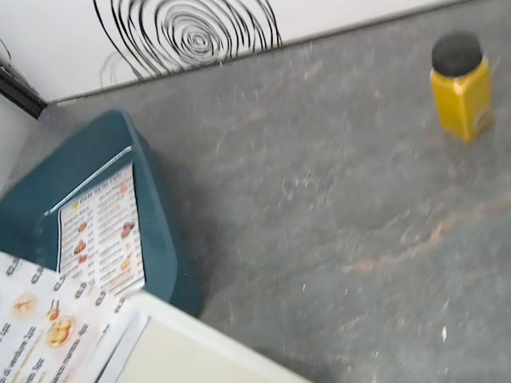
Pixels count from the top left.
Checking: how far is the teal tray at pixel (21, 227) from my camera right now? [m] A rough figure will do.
0.64 meters
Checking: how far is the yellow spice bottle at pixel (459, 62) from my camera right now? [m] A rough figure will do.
0.38 meters
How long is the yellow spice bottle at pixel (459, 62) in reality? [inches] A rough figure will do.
4 inches
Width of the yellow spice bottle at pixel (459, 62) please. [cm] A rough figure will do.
5 centimeters
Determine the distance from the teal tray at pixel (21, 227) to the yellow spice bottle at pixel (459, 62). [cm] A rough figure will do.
64 centimeters
